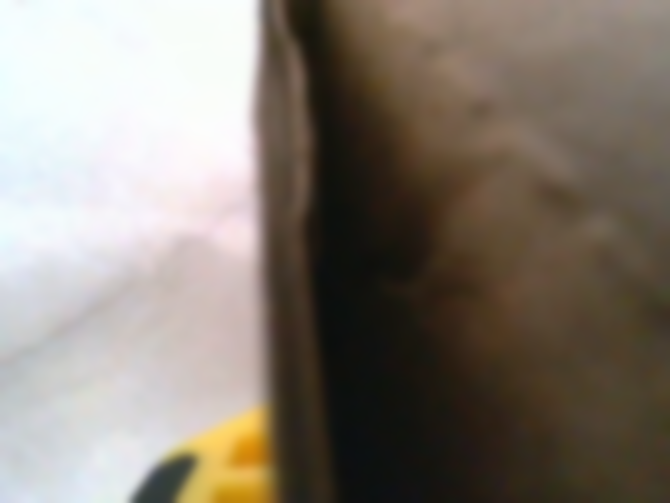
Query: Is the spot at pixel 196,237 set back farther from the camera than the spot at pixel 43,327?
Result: Yes.
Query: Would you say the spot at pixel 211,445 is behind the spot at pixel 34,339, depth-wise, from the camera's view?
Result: No.
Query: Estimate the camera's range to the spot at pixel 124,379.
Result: 135 millimeters.
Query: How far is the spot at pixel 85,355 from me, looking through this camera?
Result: 129 millimeters.
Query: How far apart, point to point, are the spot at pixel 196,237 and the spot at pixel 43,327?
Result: 57 millimeters.
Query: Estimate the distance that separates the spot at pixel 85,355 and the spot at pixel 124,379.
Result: 15 millimeters.
